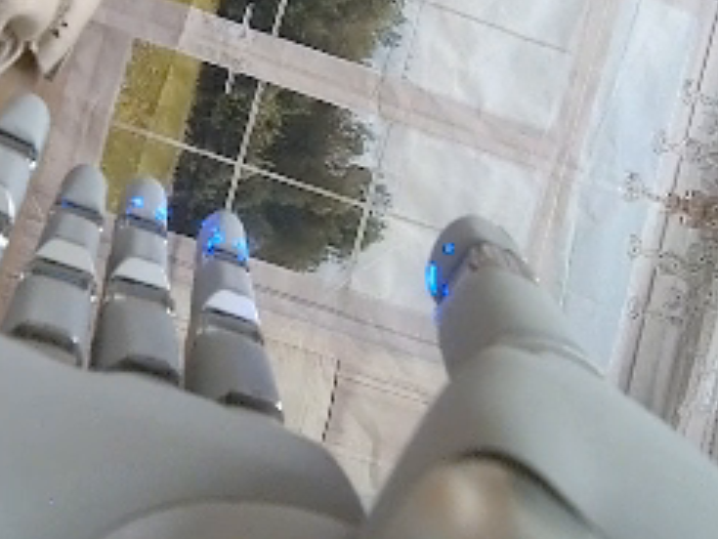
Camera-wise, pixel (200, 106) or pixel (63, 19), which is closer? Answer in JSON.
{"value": "pixel (63, 19)"}
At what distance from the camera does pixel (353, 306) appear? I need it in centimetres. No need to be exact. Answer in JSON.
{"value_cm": 64}
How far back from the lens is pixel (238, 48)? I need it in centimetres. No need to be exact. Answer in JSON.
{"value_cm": 60}
